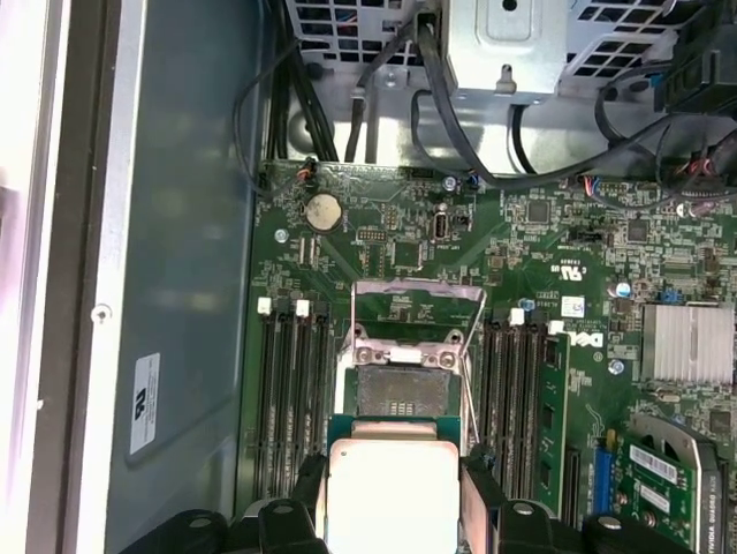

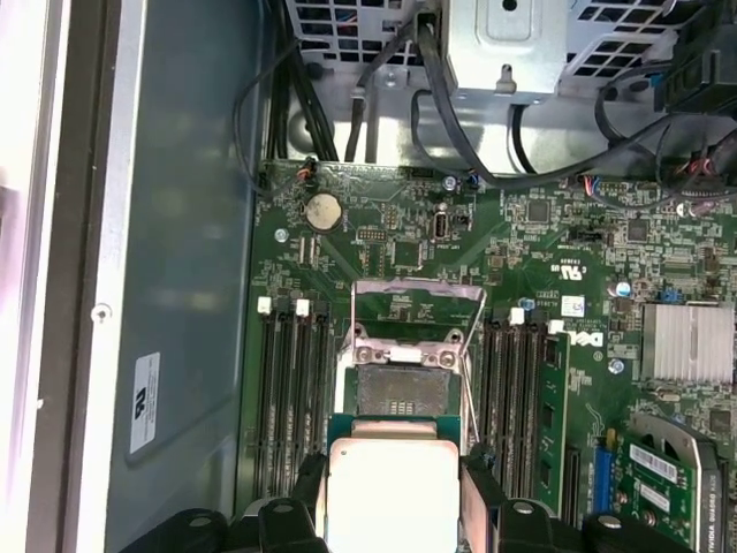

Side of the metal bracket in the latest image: right.
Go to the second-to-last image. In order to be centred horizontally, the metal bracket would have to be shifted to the left.
